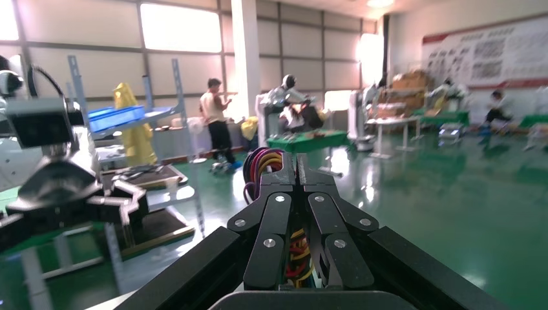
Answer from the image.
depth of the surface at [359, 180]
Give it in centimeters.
about 444.1 centimeters
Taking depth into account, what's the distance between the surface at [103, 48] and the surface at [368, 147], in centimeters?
about 612.0 centimeters
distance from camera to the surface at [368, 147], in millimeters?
about 6689 millimeters
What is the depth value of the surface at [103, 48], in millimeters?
about 5689 millimeters
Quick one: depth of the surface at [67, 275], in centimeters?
about 217.8 centimeters
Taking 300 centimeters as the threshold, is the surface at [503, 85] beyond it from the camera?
yes
